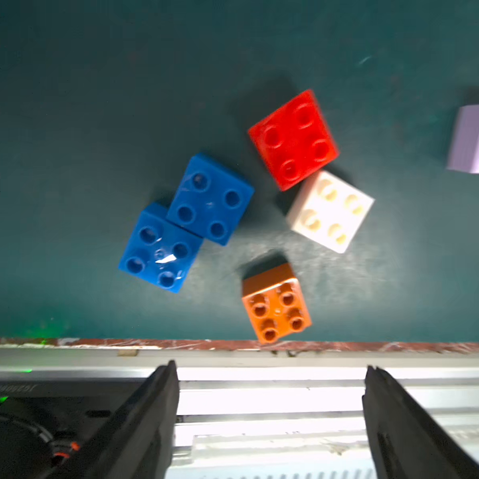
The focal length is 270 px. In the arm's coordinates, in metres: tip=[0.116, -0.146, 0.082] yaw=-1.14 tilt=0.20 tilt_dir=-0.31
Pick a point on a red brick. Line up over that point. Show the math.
Red brick: at (292, 139)
Where the gripper would land: (259, 303)
Error right in the image ≈ 0.017 m
Error up in the image ≈ 0.077 m
Image right, in the arm's axes = (cos(yaw), sin(yaw)) = (cos(-1.14), sin(-1.14)) = (0.418, -0.909)
Image up, in the arm's axes = (-sin(yaw), cos(yaw)) = (0.909, 0.418)
Move = error right × image right + error up × image up = 0.017 × (0.418, -0.909) + 0.077 × (0.909, 0.418) = (0.077, 0.017) m
Target = tip + move = (0.116, -0.146) + (0.077, 0.017) = (0.193, -0.129) m
Distance to move = √(0.077² + 0.017²) = 0.079 m
Lined up before the move (within 0.02 m)? 0.079 ≥ 0.02, so no
